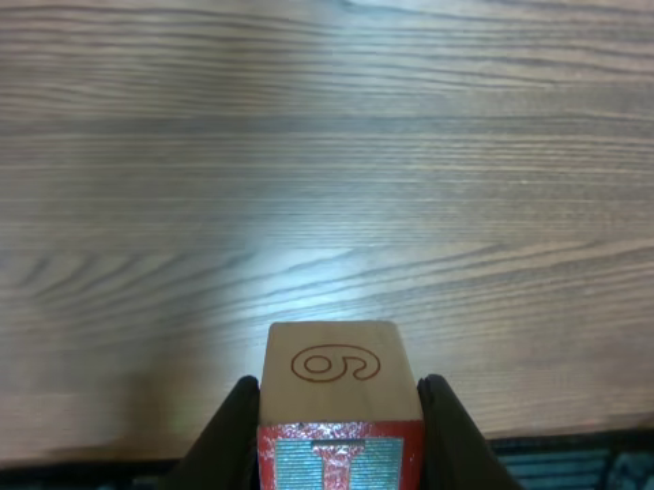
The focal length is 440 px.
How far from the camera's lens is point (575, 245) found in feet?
1.065

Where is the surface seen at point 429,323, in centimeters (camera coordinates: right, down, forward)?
(8.1, 6.2, 34.7)

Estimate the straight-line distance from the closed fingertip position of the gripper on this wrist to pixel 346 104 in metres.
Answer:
0.212

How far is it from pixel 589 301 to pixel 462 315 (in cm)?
10.4

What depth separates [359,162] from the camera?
287 millimetres

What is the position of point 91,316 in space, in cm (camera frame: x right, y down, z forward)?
(-17.1, 5.2, 32.3)

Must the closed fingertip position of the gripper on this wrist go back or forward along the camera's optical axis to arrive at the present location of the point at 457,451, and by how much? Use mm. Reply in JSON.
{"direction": "back", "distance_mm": 29}

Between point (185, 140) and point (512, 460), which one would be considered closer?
point (185, 140)

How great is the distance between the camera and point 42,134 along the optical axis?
0.872 feet

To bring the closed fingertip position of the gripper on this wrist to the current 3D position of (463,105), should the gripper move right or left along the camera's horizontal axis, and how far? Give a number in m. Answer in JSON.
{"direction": "right", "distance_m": 0.085}

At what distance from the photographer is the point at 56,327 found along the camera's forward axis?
326 millimetres

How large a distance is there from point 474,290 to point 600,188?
11.3 centimetres

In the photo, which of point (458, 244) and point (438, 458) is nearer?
point (438, 458)

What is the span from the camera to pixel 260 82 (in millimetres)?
261

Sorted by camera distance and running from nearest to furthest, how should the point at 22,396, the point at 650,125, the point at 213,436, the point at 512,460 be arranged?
the point at 213,436 → the point at 650,125 → the point at 22,396 → the point at 512,460

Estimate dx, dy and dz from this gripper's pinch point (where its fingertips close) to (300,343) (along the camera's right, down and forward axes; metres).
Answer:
(-0.006, -0.012, 0.001)

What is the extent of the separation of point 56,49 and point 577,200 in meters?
0.342

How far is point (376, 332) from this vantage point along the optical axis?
0.330ft

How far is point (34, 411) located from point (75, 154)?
0.741ft

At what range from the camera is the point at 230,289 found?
0.322 metres

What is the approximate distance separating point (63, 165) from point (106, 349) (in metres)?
0.143

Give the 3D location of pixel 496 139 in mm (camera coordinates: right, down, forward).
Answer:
(110, -69, 285)

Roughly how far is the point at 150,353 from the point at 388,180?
0.731 feet

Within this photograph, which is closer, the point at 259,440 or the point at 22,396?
the point at 259,440

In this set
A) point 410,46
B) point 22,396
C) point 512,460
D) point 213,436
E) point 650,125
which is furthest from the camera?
point 512,460

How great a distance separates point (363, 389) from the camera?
0.274 feet

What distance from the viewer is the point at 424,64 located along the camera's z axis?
26.2 centimetres
